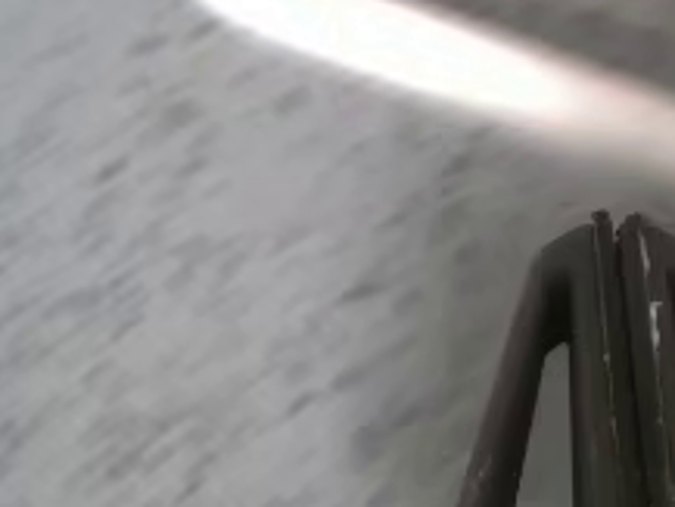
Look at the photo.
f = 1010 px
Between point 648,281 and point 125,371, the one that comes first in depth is point 648,281.
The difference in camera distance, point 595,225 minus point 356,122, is -55 mm.
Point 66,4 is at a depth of 190 mm.
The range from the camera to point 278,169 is 174 mm.
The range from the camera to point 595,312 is 99 mm.
